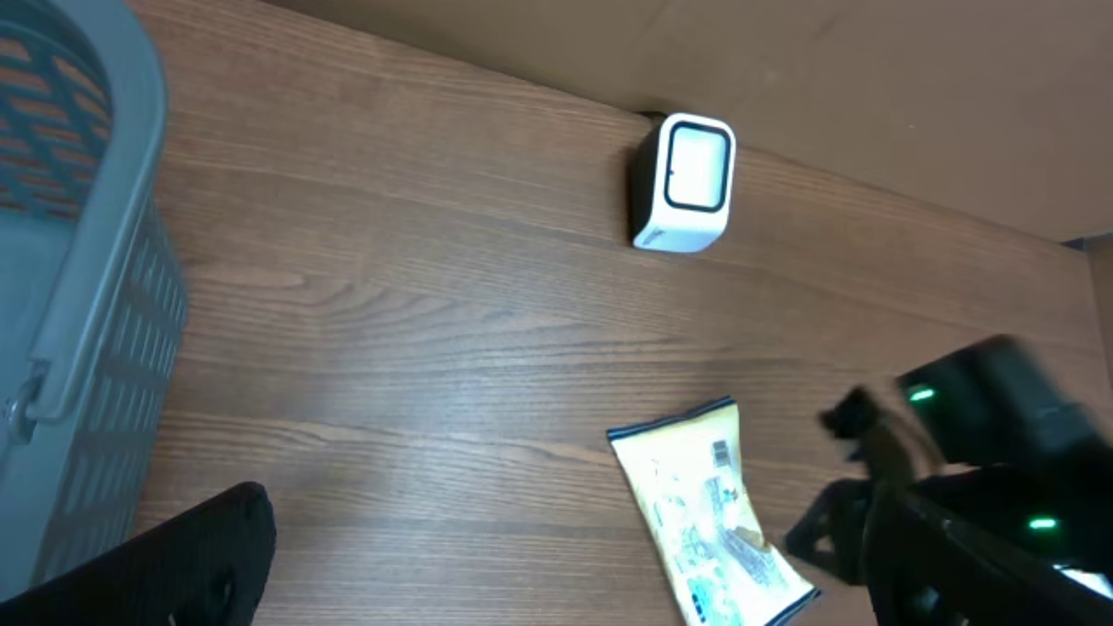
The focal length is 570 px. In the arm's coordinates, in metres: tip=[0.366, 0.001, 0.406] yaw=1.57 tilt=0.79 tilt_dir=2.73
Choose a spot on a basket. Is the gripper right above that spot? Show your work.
Basket: pixel (91, 270)
Spot straight below the gripper: (369, 468)
Error right in the picture ~ -0.119 m
Error up in the picture ~ 0.071 m
Picture right, in the arm's axes = (cos(yaw), sin(yaw)) = (cos(1.57), sin(1.57)) = (0.001, 1.000)
Picture up, in the arm's axes = (-sin(yaw), cos(yaw)) = (-1.000, 0.001)
Move = error right * picture right + error up * picture up = -0.119 * (0.001, 1.000) + 0.071 * (-1.000, 0.001) = (-0.071, -0.119) m
New position = tip + move = (0.366, 0.001) + (-0.071, -0.119) = (0.295, -0.118) m
Length of the move = sqrt((-0.071)**2 + (-0.119)**2) = 0.139 m
Lined up (within 0.02 m)? 0.139 >= 0.02, so no
